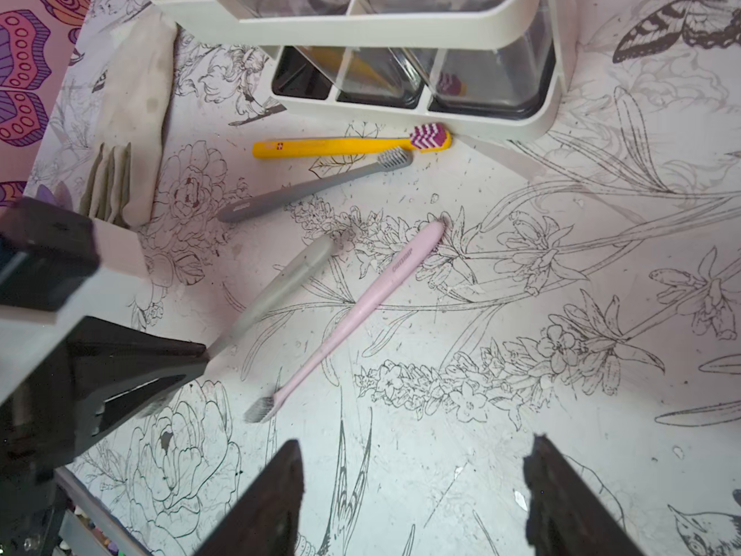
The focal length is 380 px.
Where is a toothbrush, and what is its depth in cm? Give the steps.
Pixel: (264, 408)
Opposite edges: (251, 422), (443, 223)
Apparent span = sqrt((443 - 251)^2 + (422 - 223)^2) = 277 px
Actual span ≈ 19.3 cm
Distance from the camera = focal length * actual span / apparent span = 380 * 19.3 / 277 = 26.5 cm
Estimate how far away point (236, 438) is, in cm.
27.8
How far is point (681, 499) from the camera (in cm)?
16.6
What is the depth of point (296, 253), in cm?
28.8
